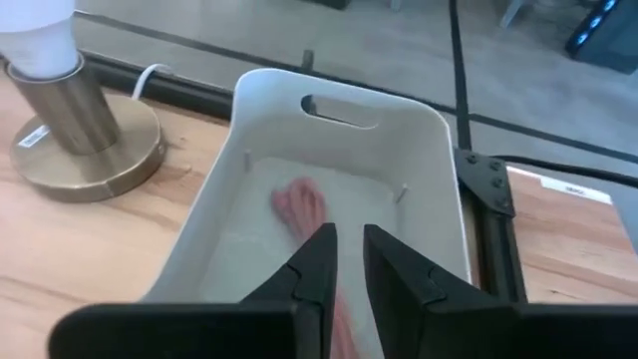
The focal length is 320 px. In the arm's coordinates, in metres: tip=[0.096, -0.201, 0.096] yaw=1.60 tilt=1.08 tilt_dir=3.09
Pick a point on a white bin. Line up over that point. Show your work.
White bin: at (339, 90)
Where the gripper would land: (310, 332)
Error right in the picture ≈ 0.007 m
Error up in the picture ≈ 0.133 m
Picture right, in the arm's axes = (cos(yaw), sin(yaw)) = (cos(1.60), sin(1.60)) = (-0.029, 1.000)
Picture up, in the arm's axes = (-sin(yaw), cos(yaw)) = (-1.000, -0.029)
Move = error right × picture right + error up × picture up = 0.007 × (-0.029, 1.000) + 0.133 × (-1.000, -0.029) = (-0.133, 0.003) m
Target = tip + move = (0.096, -0.201) + (-0.133, 0.003) = (-0.037, -0.198) m
Distance to move = √((-0.133)² + 0.003²) = 0.133 m
Lined up to begin with (within 0.02 m)? 0.133 ≥ 0.02, so no
